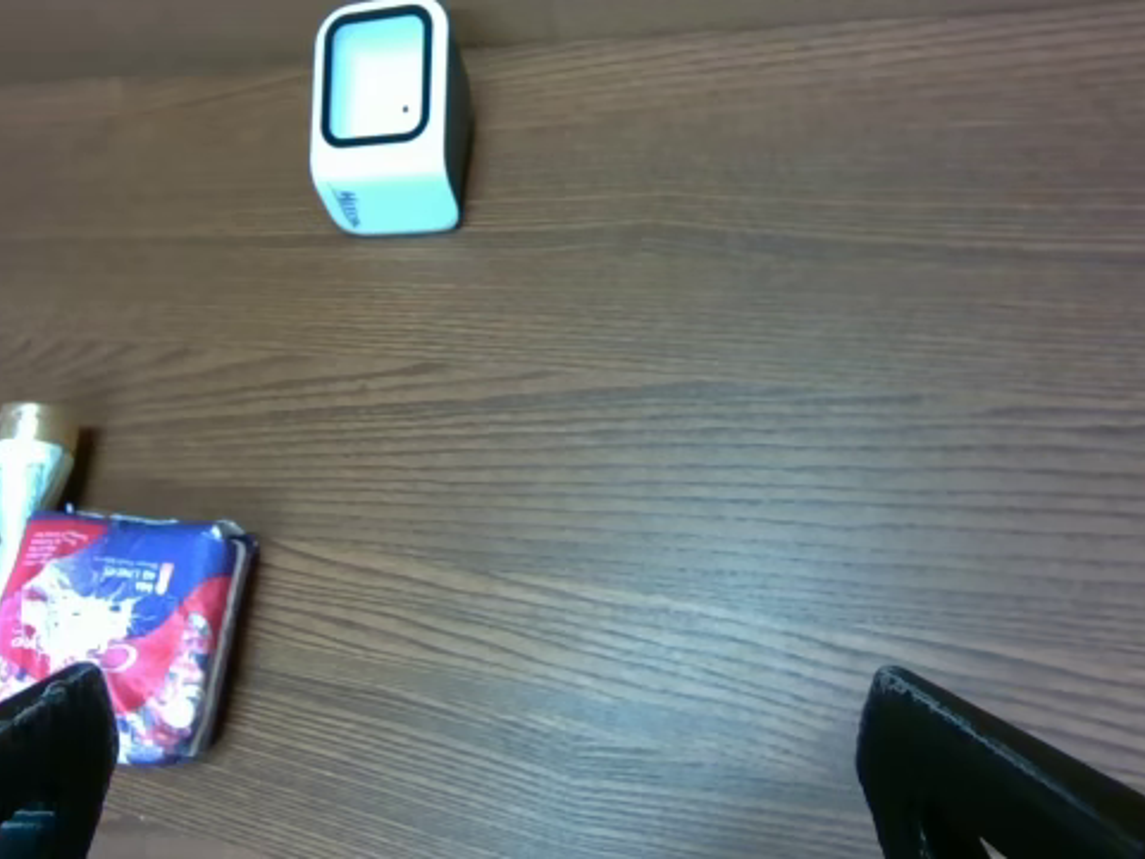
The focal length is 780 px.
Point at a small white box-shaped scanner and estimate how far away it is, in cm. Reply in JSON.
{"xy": [390, 132], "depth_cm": 46.6}
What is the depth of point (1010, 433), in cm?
37.3
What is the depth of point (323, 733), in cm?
41.0
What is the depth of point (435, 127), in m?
0.458
